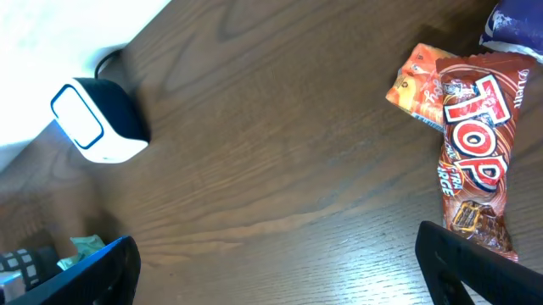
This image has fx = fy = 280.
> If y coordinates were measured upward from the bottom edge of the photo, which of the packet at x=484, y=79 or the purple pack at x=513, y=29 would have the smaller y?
the packet
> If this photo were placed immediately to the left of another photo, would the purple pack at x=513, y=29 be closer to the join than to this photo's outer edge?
yes
